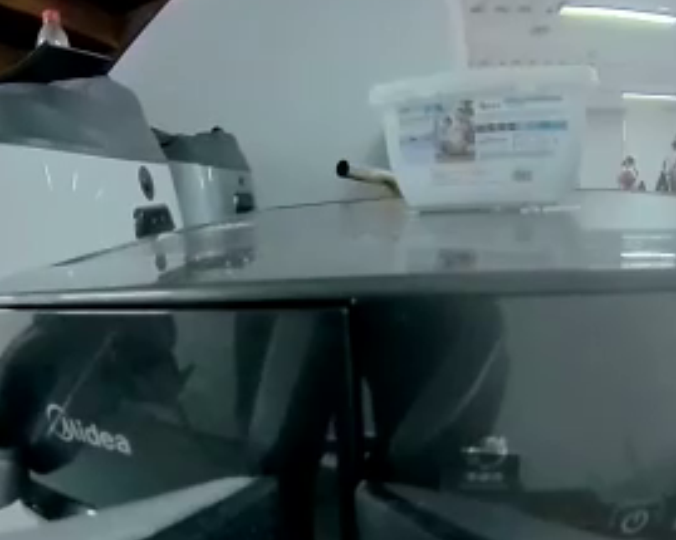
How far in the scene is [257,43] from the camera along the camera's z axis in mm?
1342

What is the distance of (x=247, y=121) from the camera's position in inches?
55.77

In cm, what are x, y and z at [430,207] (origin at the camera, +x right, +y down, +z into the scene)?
(7.2, -4.9, 28.9)

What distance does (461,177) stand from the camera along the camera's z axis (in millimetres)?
271

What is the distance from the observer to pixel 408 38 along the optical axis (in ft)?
4.465

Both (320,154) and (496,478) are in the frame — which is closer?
(496,478)

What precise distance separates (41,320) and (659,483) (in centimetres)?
22.8

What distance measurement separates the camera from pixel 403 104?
27.4cm

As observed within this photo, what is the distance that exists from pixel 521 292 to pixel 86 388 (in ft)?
0.498

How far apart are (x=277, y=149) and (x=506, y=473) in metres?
1.475

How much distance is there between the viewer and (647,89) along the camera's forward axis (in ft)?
11.567

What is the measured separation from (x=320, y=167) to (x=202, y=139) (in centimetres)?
52.2

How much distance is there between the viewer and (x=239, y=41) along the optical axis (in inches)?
52.59

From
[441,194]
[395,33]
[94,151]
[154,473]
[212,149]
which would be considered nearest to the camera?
[154,473]

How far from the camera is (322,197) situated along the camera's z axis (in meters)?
1.497

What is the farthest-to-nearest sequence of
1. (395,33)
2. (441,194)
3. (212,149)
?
(395,33), (212,149), (441,194)

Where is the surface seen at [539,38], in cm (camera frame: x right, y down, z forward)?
(203.4, -236.6, 334.4)

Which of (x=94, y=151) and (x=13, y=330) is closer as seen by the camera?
(x=13, y=330)

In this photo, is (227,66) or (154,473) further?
(227,66)

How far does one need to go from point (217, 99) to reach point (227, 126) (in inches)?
4.62

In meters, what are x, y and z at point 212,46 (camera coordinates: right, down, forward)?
(-0.480, -0.881, 1.339)

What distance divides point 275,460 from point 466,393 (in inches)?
2.35

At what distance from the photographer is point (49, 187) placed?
1.153ft
